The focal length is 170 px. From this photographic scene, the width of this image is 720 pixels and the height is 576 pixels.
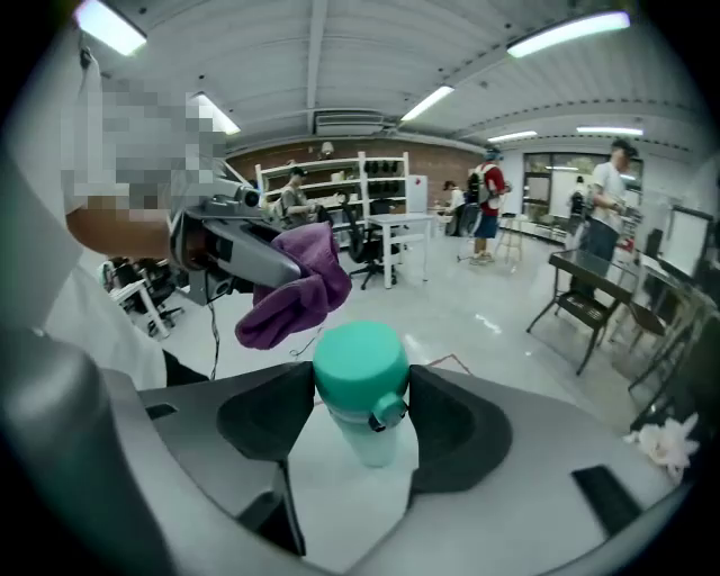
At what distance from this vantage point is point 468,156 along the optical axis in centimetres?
404.0

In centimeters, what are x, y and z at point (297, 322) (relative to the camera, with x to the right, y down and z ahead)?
(-5.0, 3.3, 12.9)

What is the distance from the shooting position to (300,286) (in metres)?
0.120

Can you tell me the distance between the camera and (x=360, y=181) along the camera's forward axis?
3239 millimetres

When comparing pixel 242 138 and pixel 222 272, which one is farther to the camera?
pixel 242 138

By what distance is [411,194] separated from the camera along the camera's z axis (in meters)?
3.675

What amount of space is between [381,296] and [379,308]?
23.6 cm

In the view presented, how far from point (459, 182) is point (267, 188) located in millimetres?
5214

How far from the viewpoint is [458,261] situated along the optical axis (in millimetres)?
2561

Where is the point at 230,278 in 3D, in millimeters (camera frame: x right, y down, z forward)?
(-141, -3, 159)

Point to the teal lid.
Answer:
[361,358]

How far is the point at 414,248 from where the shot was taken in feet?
11.385

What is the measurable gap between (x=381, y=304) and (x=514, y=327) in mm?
1263

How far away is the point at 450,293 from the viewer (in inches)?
69.89

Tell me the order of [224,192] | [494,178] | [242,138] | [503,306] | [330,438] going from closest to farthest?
[224,192]
[330,438]
[503,306]
[494,178]
[242,138]

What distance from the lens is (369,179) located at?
3.262 m

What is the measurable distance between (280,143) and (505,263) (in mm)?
5119

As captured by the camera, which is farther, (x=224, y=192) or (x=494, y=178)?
(x=494, y=178)
